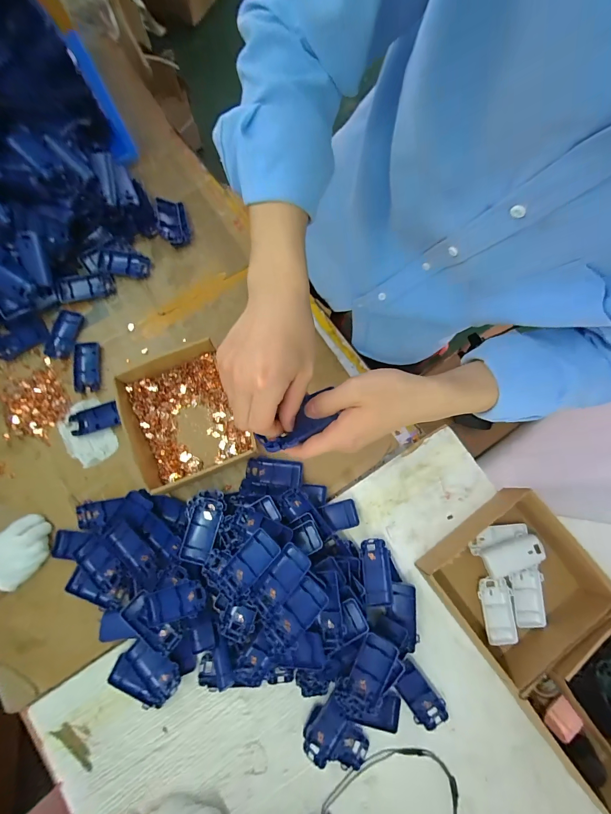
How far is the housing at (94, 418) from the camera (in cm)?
61.6
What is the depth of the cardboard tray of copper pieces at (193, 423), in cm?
58.8
